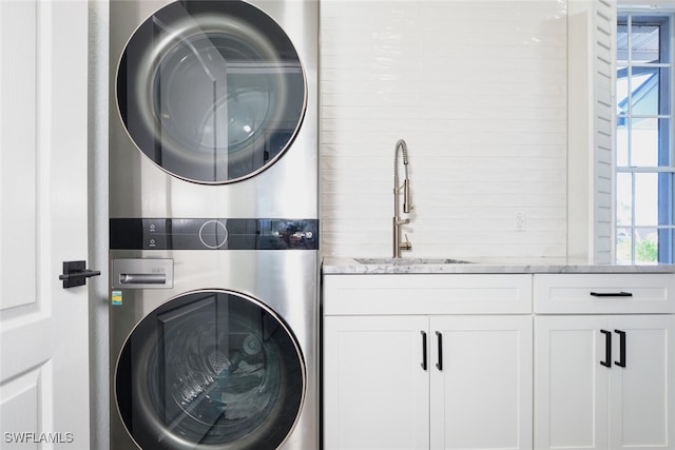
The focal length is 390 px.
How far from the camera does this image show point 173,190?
4.46 ft

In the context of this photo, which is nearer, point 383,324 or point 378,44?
point 383,324

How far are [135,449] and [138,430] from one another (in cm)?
7

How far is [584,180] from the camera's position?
202cm

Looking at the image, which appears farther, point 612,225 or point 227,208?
point 612,225

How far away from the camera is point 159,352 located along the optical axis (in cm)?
135

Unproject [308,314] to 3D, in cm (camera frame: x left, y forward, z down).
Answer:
(10, 137, 31)

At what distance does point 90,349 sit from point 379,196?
1460 millimetres

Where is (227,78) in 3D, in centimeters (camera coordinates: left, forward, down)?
(38, 134, -50)

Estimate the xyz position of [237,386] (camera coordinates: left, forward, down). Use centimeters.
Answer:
(34, 136, 56)

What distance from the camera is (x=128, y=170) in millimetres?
1354

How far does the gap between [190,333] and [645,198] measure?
268cm

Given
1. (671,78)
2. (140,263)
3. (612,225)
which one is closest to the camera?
(140,263)

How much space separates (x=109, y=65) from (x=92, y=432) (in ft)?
4.28

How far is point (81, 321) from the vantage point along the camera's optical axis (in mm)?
1162

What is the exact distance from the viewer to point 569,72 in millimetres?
2176

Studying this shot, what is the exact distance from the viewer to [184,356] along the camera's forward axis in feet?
4.43

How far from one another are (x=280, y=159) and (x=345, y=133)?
2.78 feet

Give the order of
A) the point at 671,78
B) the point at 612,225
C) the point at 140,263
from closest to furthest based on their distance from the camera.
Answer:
the point at 140,263 < the point at 612,225 < the point at 671,78

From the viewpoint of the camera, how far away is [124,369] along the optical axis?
1347mm

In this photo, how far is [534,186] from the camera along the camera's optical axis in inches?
86.4

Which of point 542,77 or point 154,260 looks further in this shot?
point 542,77

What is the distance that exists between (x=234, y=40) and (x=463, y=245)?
1.53m
